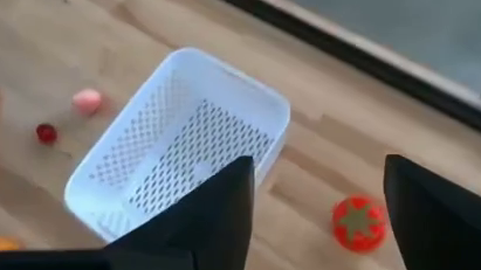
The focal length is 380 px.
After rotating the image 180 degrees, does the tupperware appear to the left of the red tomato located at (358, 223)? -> no
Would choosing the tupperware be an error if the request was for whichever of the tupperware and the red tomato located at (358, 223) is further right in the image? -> yes
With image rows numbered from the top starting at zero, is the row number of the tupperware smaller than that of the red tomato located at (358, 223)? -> yes
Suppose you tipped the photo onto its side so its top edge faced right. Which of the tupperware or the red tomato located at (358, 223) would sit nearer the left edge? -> the red tomato
